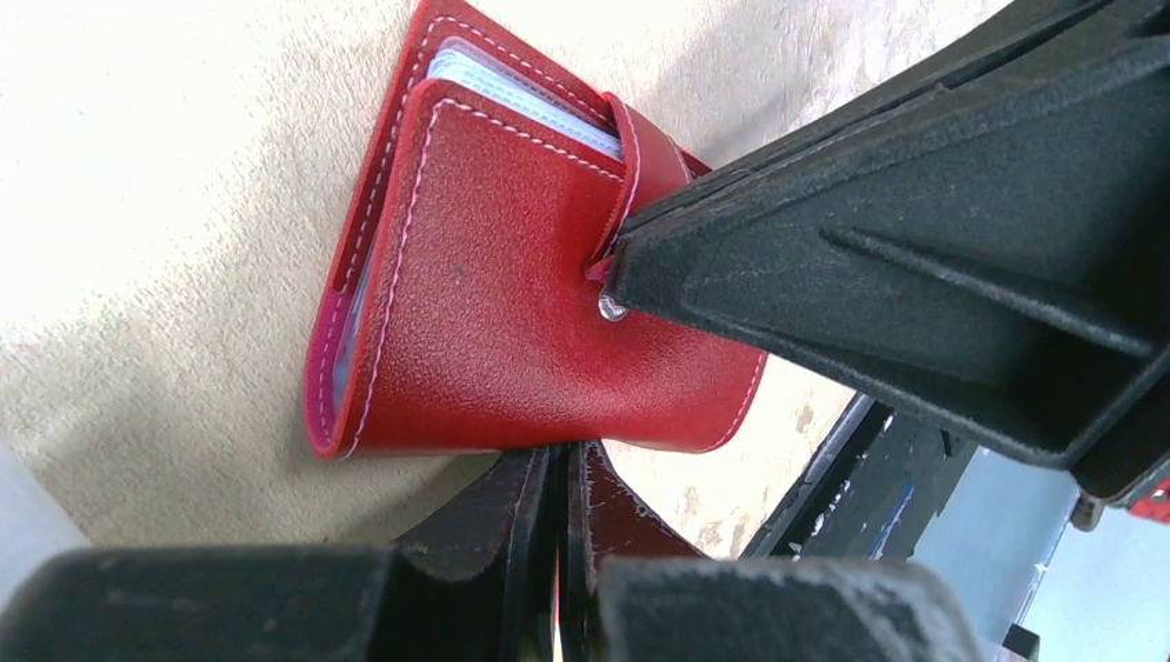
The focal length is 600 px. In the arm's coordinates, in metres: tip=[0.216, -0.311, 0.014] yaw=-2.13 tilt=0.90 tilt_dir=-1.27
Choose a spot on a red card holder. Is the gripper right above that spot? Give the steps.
Red card holder: at (497, 368)
Spot straight below the gripper: (549, 424)
Gap right in the picture: about -0.030 m
Gap up in the picture: about 0.026 m
Picture right, in the arm's axes = (cos(yaw), sin(yaw)) = (cos(-2.13), sin(-2.13)) = (-0.531, -0.848)
Picture up, in the arm's axes = (-sin(yaw), cos(yaw)) = (0.848, -0.531)
Move = gap right * picture right + gap up * picture up = -0.030 * (-0.531, -0.848) + 0.026 * (0.848, -0.531) = (0.038, 0.012) m
Goal = tip + move = (0.216, -0.311) + (0.038, 0.012) = (0.254, -0.299) m
Distance to move = sqrt(0.038^2 + 0.012^2) = 0.040 m
Lined up (within 0.02 m)? 0.040 >= 0.02, so no
